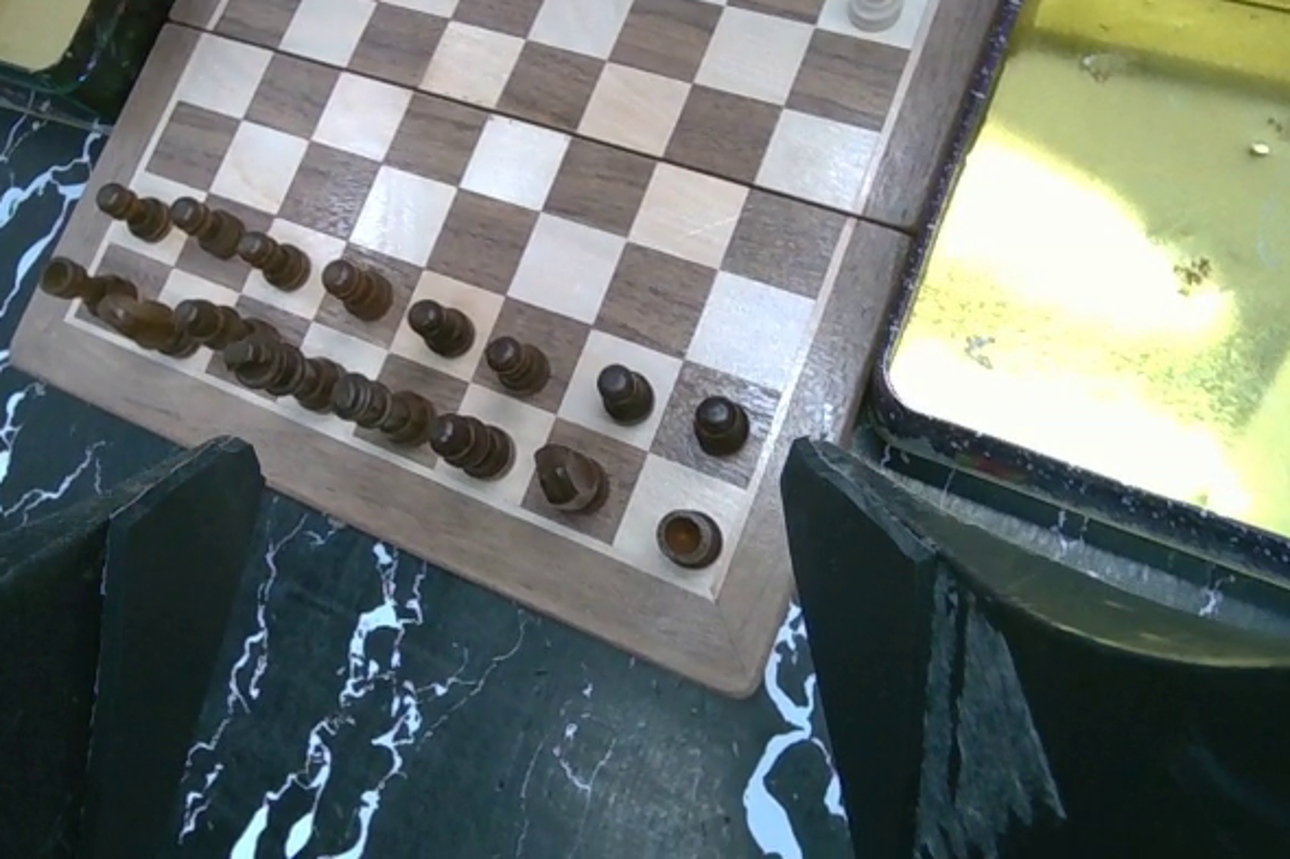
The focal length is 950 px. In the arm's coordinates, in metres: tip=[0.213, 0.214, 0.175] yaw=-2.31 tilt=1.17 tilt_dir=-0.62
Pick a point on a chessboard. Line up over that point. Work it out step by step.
Chessboard: at (482, 252)
Spot straight below the gripper: (655, 535)
Gap right in the image ≈ -0.053 m
Gap up in the image ≈ 0.092 m
Image right, in the arm's axes = (cos(yaw), sin(yaw)) = (cos(-2.31), sin(-2.31)) = (-0.674, -0.739)
Image up, in the arm's axes = (-sin(yaw), cos(yaw)) = (0.739, -0.674)
Move = gap right × image right + gap up × image up = -0.053 × (-0.674, -0.739) + 0.092 × (0.739, -0.674) = (0.104, -0.023) m
Target = tip + move = (0.213, 0.214) + (0.104, -0.023) = (0.317, 0.191) m
Distance to move = √(0.104² + (-0.023)²) = 0.107 m
Lined up before moving (within 0.02 m)? 0.107 ≥ 0.02, so no
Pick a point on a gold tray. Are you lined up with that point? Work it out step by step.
Gold tray: at (1197, 318)
Spot straight below the gripper: (655, 535)
Gap right in the image ≈ 0.158 m
Gap up in the image ≈ 0.059 m
Image right, in the arm's axes = (cos(yaw), sin(yaw)) = (cos(-2.31), sin(-2.31)) = (-0.674, -0.739)
Image up, in the arm's axes = (-sin(yaw), cos(yaw)) = (0.739, -0.674)
Move = gap right × image right + gap up × image up = 0.158 × (-0.674, -0.739) + 0.059 × (0.739, -0.674) = (-0.063, -0.157) m
Target = tip + move = (0.213, 0.214) + (-0.063, -0.157) = (0.150, 0.057) m
Distance to move = √((-0.063)² + (-0.157)²) = 0.169 m
Lined up (within 0.02 m)? 0.169 ≥ 0.02, so no
